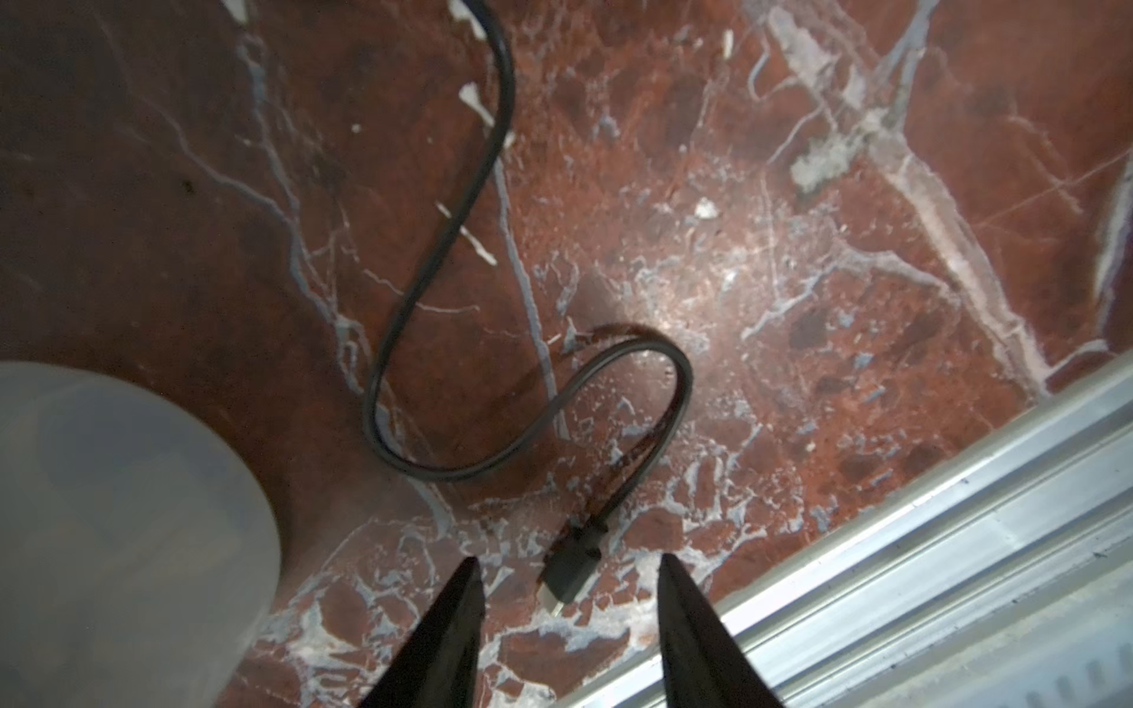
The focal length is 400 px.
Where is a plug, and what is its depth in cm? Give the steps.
Pixel: (576, 556)
Edges: (550, 551), (589, 577)
Apparent span = sqrt((589 - 550)^2 + (577 - 551)^2) = 47 px
True span ≈ 1.2 cm
Depth = focal length * true span / apparent span = 400 * 1.2 / 47 = 10.2 cm
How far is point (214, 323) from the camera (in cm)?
8.4
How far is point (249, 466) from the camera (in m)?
0.096
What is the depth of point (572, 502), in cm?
10.5
